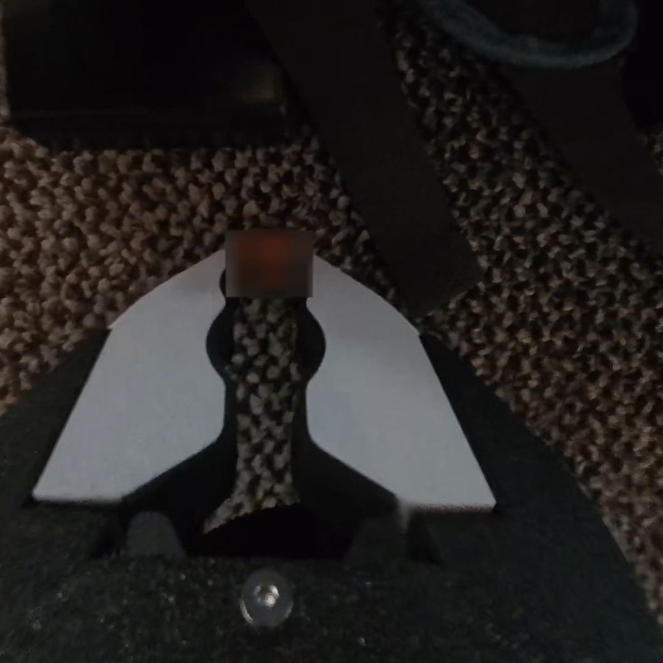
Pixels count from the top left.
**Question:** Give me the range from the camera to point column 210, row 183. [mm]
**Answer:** Somewhere near 141 millimeters.

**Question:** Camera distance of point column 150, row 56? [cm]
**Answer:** The camera is 10.7 centimeters from point column 150, row 56.

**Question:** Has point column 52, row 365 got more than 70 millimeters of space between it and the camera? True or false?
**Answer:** true

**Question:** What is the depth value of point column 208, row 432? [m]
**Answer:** I'd estimate 0.073 meters.

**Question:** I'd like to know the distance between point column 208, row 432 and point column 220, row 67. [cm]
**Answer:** I'd say 9.6 centimeters.

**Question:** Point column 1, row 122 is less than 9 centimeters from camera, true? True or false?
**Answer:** false

